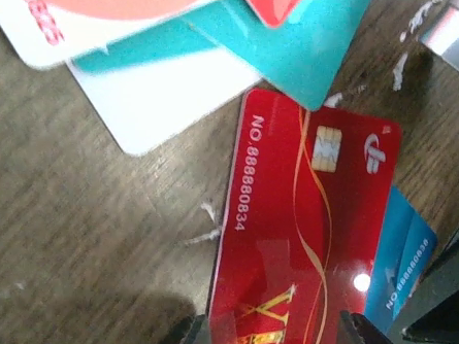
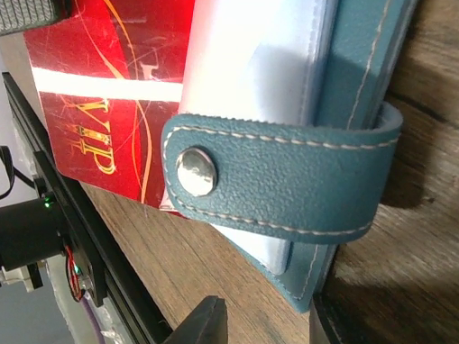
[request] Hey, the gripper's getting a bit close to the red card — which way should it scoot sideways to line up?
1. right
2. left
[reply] 2
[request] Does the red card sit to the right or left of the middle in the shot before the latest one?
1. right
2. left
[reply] 1
